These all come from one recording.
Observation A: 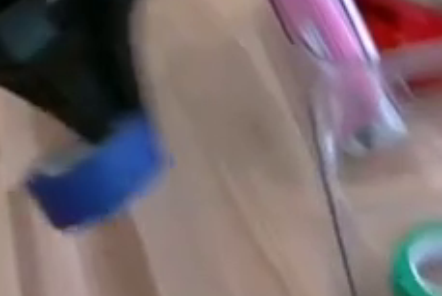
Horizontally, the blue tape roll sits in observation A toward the left.
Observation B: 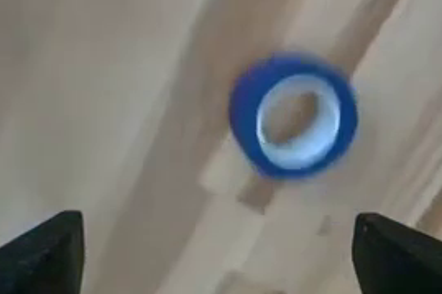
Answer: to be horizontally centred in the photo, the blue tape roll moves left.
